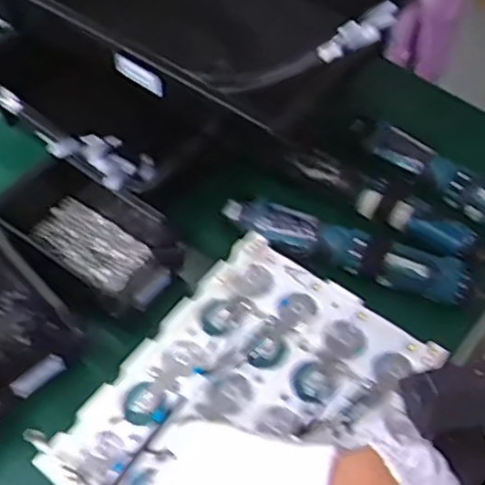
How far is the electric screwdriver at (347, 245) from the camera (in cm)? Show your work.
Edge pixels: (221, 211), (471, 288)
Physical size across the view ≈ 27.4 cm
Apparent size = √((471 - 221)² + (288 - 211)²) = 262 px
Focal length ≈ 660 px
Depth = focal length × physical size / apparent size = 660 × 27.4 / 262 = 69.0 cm
